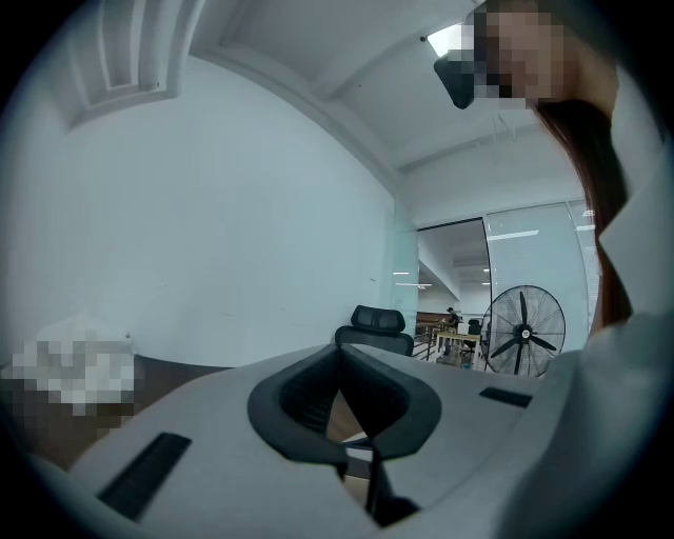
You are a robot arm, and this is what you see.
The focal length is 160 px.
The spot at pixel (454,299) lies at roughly 161 inches from the camera.
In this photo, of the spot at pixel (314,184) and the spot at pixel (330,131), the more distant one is the spot at pixel (330,131).
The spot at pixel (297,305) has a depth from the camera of 36 inches.
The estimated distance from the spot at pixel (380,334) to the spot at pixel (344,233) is 33 inches.
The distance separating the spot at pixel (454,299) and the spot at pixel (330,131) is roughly 199 inches.
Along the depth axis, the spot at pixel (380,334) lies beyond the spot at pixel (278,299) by 9 inches.
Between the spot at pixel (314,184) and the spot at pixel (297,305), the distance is 34 inches.
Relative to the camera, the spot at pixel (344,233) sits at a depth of 50 inches.
